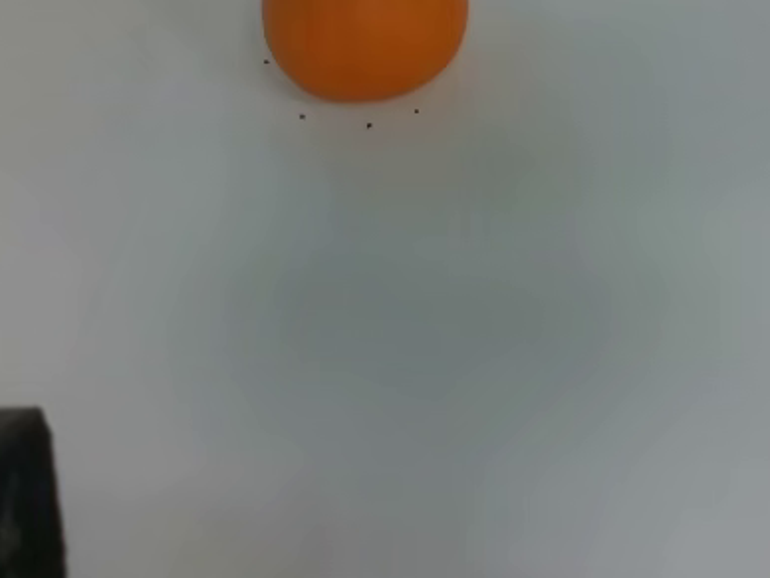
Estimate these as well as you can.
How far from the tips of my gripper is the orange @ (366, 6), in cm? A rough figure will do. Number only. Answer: 36
